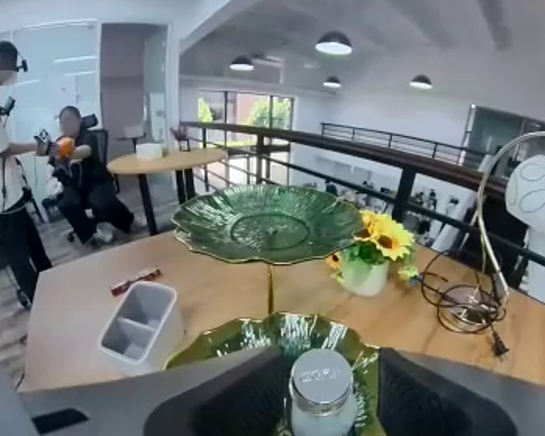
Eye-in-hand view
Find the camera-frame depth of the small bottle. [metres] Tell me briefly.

About 0.09 m from the camera.

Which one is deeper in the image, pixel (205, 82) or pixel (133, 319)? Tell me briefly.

Pixel (205, 82) lies farther out.

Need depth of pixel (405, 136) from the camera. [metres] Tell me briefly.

Approximately 4.89 m.

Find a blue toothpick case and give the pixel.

I can't spot any blue toothpick case.

